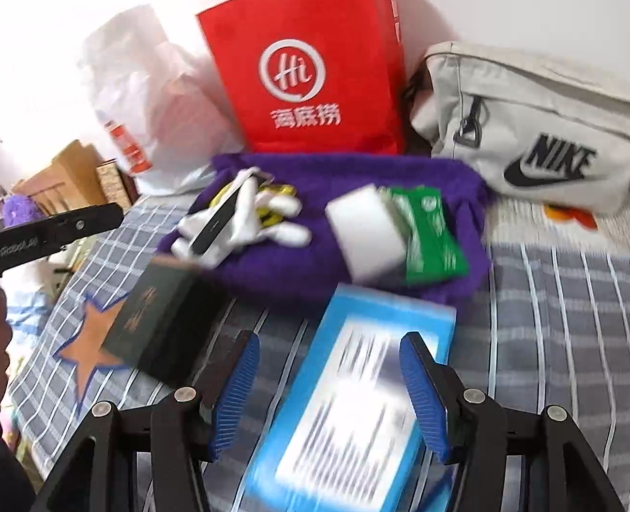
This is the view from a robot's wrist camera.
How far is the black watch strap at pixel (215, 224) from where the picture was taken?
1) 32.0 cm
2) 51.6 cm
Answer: 1
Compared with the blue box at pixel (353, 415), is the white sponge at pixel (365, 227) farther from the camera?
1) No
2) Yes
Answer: 2
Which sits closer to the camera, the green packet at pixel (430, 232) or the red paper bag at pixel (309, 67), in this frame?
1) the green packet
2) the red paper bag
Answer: 1
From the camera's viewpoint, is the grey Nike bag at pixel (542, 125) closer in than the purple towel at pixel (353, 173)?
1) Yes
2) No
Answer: 1
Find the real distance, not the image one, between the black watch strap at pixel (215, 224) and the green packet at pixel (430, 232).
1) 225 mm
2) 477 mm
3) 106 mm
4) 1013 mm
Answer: 1
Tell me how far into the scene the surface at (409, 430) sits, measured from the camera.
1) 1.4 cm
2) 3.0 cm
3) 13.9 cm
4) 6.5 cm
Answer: 3
